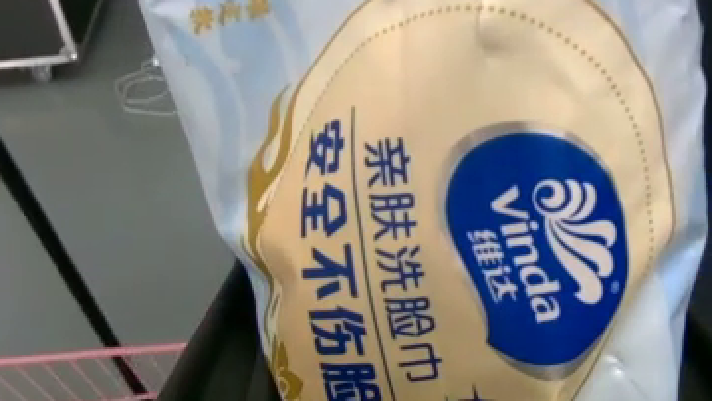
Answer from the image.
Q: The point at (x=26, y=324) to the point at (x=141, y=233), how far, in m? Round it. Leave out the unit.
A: 0.4
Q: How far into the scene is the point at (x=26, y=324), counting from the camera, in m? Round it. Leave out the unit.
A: 1.7
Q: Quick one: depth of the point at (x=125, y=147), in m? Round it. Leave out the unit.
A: 2.2
